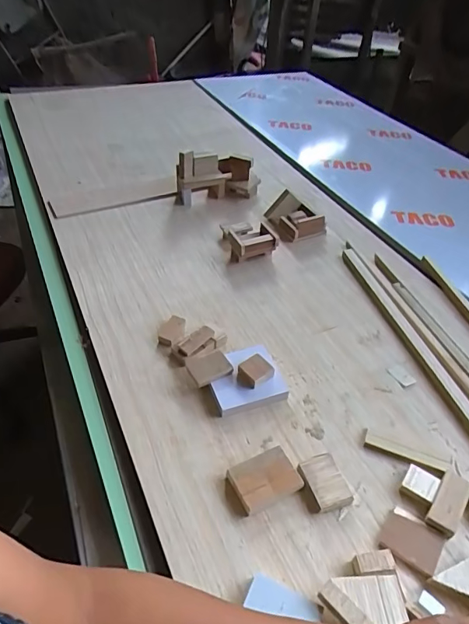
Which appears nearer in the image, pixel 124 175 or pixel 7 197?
pixel 124 175

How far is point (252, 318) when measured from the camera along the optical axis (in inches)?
31.64

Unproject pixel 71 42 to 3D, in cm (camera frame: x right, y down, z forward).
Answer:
(-81.8, -135.8, 224.7)

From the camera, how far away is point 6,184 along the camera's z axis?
216.1 centimetres

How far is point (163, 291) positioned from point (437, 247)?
724 mm

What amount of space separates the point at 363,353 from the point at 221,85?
1.368 m

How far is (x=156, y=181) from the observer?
111.1cm

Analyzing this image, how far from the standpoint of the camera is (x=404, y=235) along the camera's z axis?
44.97 inches

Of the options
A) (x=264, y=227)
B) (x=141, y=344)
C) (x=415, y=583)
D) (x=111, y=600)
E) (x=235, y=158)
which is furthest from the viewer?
(x=235, y=158)

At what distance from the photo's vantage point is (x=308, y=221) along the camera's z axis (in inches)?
39.65

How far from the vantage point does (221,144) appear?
136.4 cm

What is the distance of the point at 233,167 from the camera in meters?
1.117

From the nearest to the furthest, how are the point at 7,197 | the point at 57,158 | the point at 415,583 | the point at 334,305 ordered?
the point at 415,583
the point at 334,305
the point at 57,158
the point at 7,197

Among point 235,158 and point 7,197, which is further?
point 7,197

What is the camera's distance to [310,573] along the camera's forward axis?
0.510m

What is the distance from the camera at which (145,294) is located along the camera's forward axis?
82.4 centimetres

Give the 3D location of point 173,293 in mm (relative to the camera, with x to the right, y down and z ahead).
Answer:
(-113, -35, 832)

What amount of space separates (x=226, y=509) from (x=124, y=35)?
103.98 inches

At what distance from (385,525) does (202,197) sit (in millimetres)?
850

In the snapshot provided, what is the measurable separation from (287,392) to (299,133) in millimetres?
1221

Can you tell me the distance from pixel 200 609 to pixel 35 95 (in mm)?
1413

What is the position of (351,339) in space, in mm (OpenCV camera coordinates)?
(208, 50, 790)

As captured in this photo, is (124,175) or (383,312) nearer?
(383,312)
